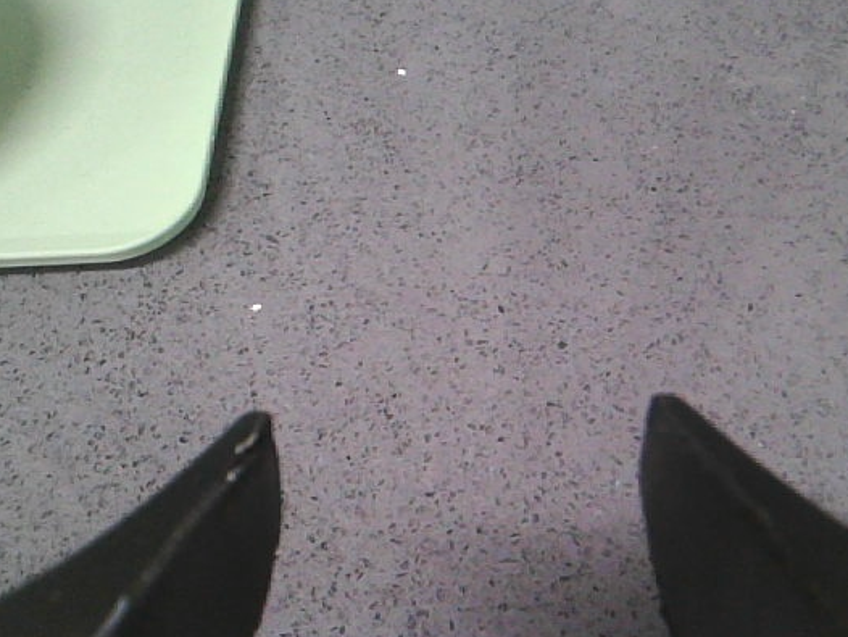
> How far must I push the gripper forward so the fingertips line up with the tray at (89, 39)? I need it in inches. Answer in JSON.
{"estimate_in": 12.3}
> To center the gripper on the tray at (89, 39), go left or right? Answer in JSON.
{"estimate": "left"}
